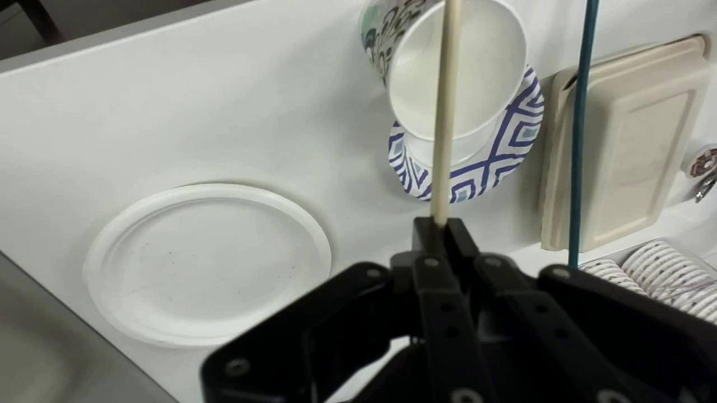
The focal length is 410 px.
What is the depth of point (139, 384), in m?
0.475
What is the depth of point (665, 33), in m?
0.401
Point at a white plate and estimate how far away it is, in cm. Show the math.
Position in the image: (207, 268)
Opposite edges: (105, 319), (293, 202)
Size in pixels = √((293 − 105)² + (319 − 202)²) = 221 px
True size ≈ 22.0 cm
Distance = focal length × true size ÷ size in pixels = 410 × 22.0 ÷ 221 = 40.8 cm
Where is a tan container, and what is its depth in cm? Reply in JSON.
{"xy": [633, 151], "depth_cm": 38.7}
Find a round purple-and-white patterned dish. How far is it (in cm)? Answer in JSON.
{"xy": [526, 131], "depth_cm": 39.0}
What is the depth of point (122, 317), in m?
0.408
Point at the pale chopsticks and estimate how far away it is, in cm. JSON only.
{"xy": [445, 112], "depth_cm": 15.8}
